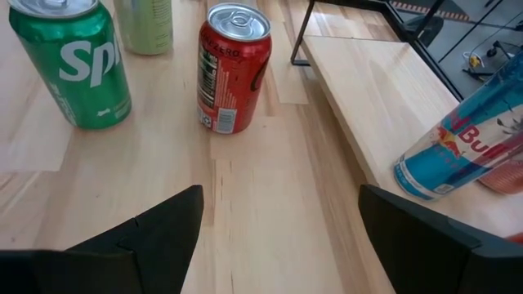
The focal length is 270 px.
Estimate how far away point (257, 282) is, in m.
0.22
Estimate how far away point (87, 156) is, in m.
0.26
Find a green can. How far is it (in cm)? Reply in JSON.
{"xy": [64, 28], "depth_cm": 18.6}
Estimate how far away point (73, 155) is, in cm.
25.2
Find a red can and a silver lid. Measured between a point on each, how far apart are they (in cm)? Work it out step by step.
Red can: at (234, 37), depth: about 20.8 cm
Silver lid: at (237, 20), depth: about 22.1 cm
Difference across the image: about 1.9 cm
Depth difference = 22.1 - 20.8 = 1.3 cm
Distance = sqrt(difference across the image^2 + depth difference^2) = sqrt(1.9^2 + 1.3^2) = 2.3 cm
